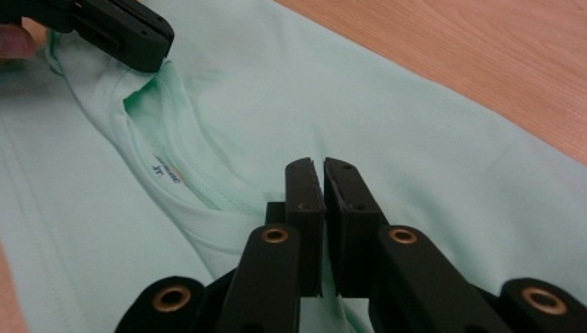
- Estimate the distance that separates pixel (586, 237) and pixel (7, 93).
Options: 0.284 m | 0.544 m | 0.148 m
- 0.284 m
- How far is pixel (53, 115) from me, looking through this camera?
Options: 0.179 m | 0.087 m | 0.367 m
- 0.179 m
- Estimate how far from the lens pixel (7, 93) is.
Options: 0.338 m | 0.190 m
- 0.190 m
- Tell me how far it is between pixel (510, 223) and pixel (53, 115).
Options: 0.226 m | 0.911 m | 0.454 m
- 0.226 m
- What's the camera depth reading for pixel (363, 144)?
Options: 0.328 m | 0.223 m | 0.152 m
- 0.152 m
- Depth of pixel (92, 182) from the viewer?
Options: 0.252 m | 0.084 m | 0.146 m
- 0.146 m
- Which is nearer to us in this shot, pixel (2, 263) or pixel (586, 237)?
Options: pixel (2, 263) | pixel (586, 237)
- pixel (586, 237)
